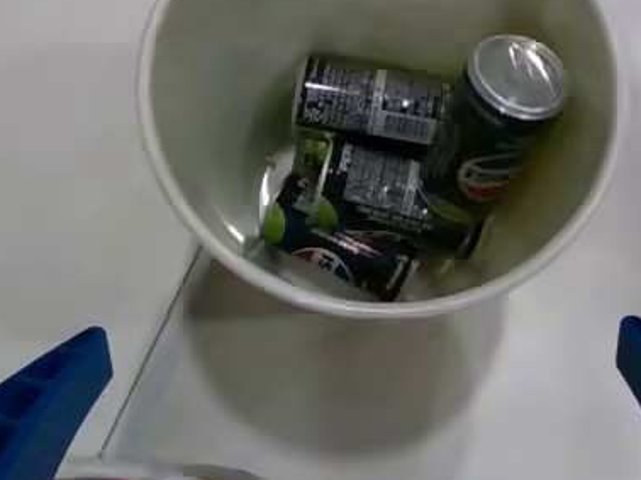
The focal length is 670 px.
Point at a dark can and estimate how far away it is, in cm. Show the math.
Location: (348, 187)
Endpoints: (384, 231), (400, 155)
Apparent size = √((400 − 384)² + (231 − 155)²) = 78 px
Real size ≈ 4.5 cm
Depth = focal length × real size / apparent size = 670 × 4.5 / 78 = 38.7 cm
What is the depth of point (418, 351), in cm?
46.0
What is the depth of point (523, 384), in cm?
45.6
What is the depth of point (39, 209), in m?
0.473
